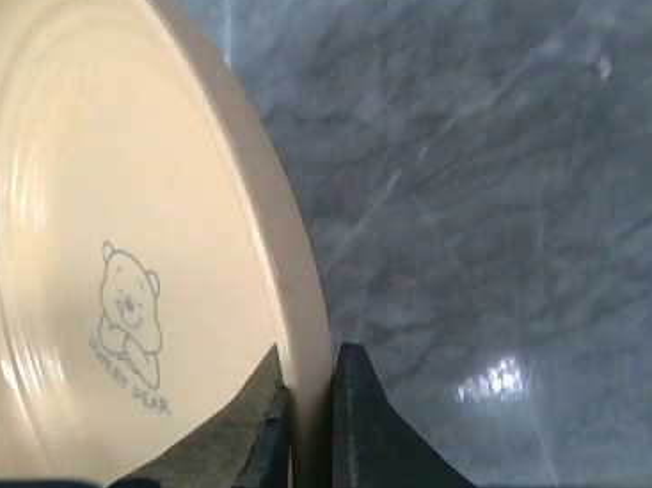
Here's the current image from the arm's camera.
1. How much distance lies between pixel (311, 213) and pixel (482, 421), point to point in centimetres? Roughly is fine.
11
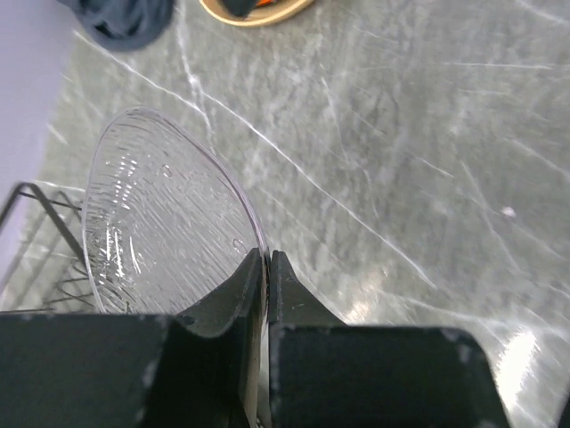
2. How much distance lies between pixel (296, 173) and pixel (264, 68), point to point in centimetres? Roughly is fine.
13
